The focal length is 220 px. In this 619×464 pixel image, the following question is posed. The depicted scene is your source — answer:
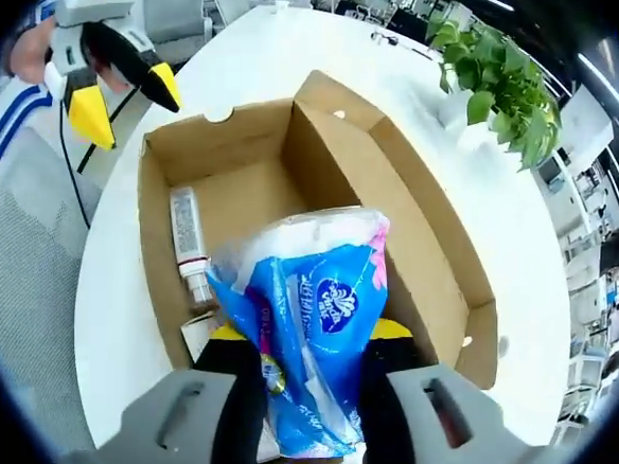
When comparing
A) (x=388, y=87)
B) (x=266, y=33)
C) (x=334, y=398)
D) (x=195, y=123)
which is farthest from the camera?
(x=266, y=33)

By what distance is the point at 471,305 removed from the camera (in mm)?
216

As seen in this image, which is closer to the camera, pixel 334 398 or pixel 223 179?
pixel 334 398

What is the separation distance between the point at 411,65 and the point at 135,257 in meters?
0.953

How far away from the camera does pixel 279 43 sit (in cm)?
45.6

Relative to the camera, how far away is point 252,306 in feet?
0.272

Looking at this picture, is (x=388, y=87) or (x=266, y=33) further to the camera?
(x=266, y=33)

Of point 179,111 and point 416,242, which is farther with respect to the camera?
point 179,111

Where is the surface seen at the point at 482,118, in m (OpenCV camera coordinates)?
(0.289, -0.185, 0.250)

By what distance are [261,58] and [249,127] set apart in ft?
1.182

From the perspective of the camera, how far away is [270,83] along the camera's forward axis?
35.1cm

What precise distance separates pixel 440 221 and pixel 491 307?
129 mm

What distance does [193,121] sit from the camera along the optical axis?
0.163 m

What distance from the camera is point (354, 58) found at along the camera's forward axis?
48.7 cm

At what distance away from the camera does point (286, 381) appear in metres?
0.068

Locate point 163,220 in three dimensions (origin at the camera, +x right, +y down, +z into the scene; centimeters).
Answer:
(-13.1, -0.8, 17.0)

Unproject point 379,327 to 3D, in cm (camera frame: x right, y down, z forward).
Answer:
(3.1, 4.3, 8.9)

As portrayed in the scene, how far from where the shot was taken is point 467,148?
404 millimetres

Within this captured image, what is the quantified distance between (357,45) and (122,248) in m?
0.865

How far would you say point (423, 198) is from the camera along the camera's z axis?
0.257 metres

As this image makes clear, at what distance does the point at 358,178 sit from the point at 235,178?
143 millimetres

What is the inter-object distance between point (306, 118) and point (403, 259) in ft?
0.488

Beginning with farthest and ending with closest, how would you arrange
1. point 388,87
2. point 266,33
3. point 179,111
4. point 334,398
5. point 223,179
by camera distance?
point 266,33 → point 388,87 → point 179,111 → point 223,179 → point 334,398
